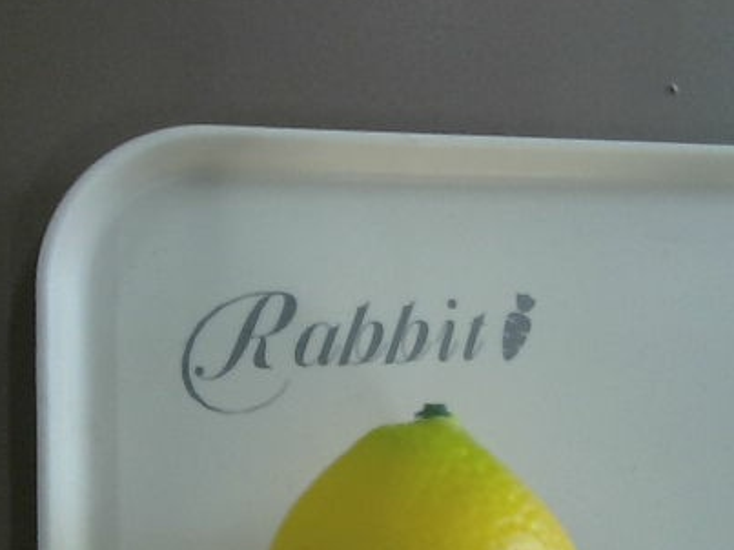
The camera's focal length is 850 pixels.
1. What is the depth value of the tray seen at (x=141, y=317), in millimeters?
Approximately 189 millimeters.
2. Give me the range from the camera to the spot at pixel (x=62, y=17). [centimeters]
Approximately 19.1 centimeters.
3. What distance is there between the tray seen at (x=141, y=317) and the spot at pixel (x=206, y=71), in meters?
Approximately 0.059 meters.
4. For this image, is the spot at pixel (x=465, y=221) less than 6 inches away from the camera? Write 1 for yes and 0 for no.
0
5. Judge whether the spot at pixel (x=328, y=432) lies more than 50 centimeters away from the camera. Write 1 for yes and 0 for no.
0
